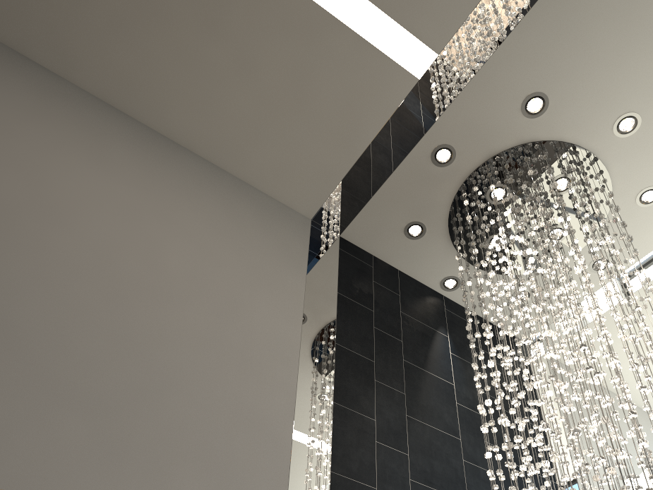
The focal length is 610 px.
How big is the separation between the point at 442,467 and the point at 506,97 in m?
2.70

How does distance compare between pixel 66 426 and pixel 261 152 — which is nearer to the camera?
pixel 66 426

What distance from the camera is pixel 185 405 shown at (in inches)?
133

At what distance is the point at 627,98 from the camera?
4.74 meters

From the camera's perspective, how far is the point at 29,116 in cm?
430

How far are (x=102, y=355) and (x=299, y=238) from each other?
7.24ft

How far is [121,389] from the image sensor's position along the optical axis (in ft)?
10.6

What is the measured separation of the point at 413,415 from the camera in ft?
14.7

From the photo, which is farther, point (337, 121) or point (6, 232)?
point (337, 121)

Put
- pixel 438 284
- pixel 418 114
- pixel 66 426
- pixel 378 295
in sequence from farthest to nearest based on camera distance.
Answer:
pixel 438 284 > pixel 378 295 > pixel 418 114 > pixel 66 426

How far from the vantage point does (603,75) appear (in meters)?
4.65

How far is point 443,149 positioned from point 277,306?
1793mm

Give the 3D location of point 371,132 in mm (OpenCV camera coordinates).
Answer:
(339, -818, 4953)

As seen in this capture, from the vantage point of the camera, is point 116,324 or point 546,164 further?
point 546,164

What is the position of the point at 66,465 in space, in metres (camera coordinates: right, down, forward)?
(-1.26, 1.04, 2.76)

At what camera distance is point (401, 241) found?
556cm

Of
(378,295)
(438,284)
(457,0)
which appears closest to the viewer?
(457,0)

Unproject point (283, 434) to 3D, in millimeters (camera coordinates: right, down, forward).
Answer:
(-268, 1160, 3644)

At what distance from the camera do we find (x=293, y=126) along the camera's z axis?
4946 millimetres

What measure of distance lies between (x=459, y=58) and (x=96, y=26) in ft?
8.10

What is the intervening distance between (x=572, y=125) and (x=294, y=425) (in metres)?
3.04

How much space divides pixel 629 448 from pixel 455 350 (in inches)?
95.3

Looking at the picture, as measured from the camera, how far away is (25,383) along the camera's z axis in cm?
294
